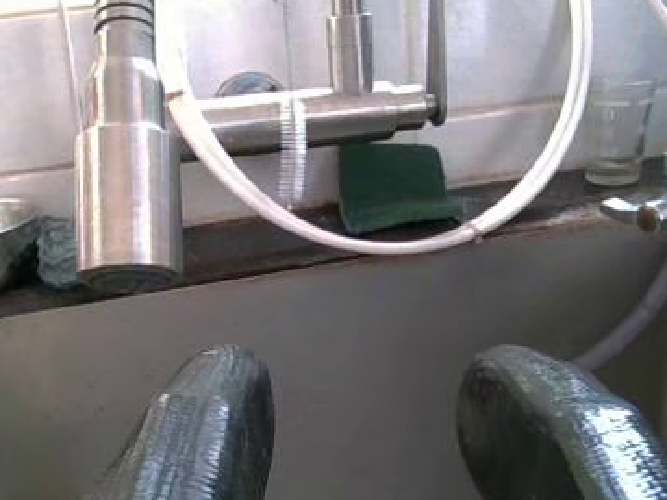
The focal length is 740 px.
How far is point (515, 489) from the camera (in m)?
0.083
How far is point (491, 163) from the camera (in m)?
0.457
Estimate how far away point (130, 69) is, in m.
0.167
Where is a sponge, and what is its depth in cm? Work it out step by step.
Pixel: (390, 182)
Edges: (339, 189), (445, 189)
Apparent span = 445 - 339 = 106 px
Real span ≈ 6.2 cm
Distance = focal length * real span / apparent span = 740 * 6.2 / 106 = 43.3 cm
